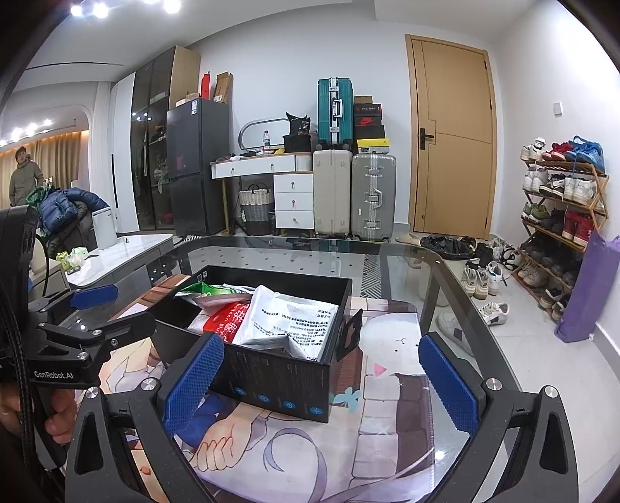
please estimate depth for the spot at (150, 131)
185.7 cm
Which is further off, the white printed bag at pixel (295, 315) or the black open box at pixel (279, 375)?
the white printed bag
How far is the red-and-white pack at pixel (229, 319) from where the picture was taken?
18.1 cm
